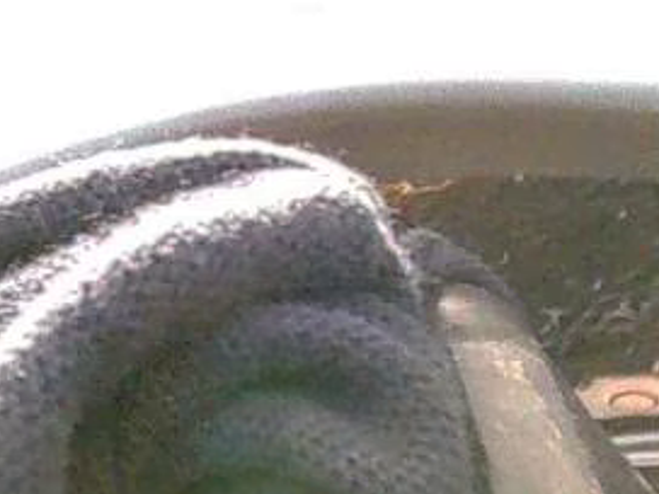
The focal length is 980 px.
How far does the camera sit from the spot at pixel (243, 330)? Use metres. ~0.061 m
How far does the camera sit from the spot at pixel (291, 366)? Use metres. ~0.061 m
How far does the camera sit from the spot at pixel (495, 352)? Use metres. ~0.072 m
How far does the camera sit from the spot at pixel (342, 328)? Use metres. ~0.062 m
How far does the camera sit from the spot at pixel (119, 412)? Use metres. ~0.060 m
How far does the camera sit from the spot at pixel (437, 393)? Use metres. ~0.062 m
